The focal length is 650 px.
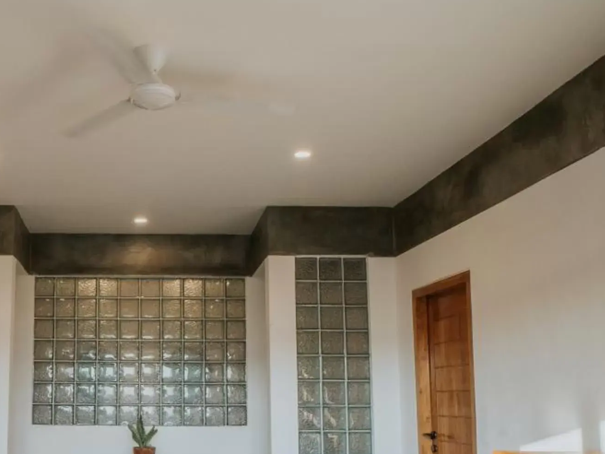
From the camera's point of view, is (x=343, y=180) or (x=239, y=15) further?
(x=343, y=180)

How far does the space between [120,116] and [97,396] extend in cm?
301

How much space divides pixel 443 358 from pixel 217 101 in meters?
2.54

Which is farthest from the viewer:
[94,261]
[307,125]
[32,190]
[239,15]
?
[94,261]

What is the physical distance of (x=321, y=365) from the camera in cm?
504

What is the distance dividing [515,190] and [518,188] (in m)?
0.02

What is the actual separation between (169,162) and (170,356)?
7.26 feet

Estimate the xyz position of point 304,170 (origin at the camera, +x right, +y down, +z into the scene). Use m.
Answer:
(-0.02, -0.35, 4.42)

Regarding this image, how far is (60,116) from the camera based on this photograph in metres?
3.30

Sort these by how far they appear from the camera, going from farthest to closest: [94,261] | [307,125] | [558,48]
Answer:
[94,261]
[307,125]
[558,48]

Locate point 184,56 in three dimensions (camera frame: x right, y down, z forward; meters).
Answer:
(-0.52, -0.73, 2.86)

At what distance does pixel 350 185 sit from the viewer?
483 centimetres

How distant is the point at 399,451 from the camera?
5.01 m

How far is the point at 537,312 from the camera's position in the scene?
361 cm

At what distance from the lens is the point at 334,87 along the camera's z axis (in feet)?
10.7

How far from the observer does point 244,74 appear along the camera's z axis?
10.1 ft

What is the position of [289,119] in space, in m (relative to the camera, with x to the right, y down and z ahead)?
(-0.09, -0.56, 3.60)

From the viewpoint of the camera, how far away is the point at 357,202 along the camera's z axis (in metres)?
5.26

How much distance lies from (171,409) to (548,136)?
3.60 m

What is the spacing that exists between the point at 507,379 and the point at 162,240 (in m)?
3.17

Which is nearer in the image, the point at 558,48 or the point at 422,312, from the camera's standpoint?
the point at 558,48

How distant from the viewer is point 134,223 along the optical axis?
17.8ft
